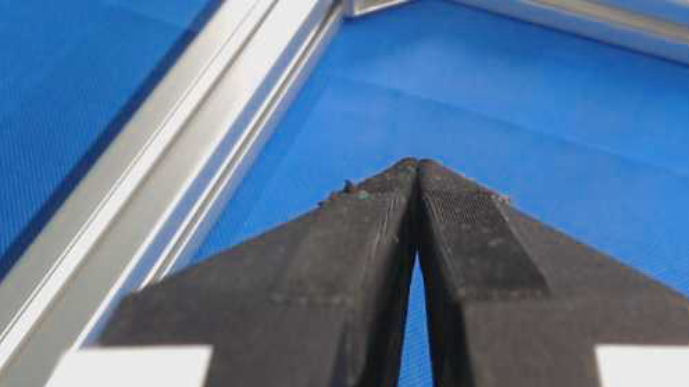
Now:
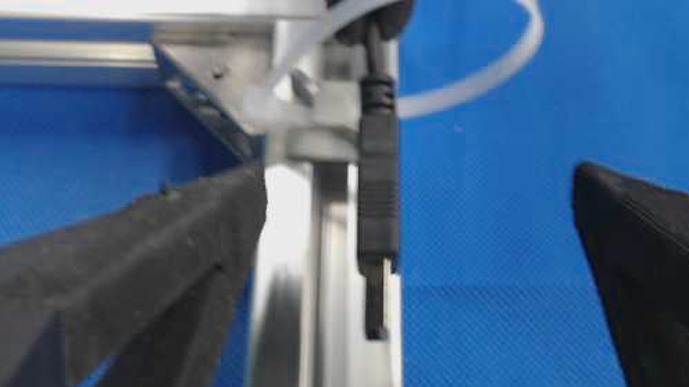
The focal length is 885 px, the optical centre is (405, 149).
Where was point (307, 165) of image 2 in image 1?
out of view
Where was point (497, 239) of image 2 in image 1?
out of view
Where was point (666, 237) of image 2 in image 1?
on the gripper
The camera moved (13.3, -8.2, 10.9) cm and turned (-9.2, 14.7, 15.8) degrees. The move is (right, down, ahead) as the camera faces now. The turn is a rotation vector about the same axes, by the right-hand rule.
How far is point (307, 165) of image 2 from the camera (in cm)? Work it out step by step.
In image 1: out of view, so can't triangulate
Depth by eye ≈ 18.5 cm
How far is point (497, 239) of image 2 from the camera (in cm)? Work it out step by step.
In image 1: out of view, so can't triangulate
Depth by eye ≈ 21.1 cm
